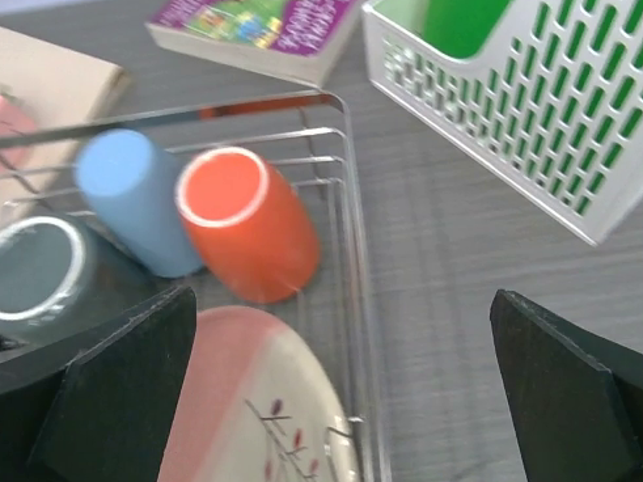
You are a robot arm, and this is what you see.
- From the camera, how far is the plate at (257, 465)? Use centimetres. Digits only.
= 26.0
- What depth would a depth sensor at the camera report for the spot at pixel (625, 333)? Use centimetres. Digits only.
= 36.1
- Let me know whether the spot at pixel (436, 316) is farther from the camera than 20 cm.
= Yes
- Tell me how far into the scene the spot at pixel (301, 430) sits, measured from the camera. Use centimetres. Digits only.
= 30.2
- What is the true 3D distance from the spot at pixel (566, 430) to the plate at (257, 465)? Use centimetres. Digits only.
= 19.7
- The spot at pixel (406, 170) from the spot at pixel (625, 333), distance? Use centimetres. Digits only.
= 21.5
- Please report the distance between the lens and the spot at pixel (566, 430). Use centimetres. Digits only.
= 9.6
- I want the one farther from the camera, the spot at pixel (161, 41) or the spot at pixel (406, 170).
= spot at pixel (161, 41)
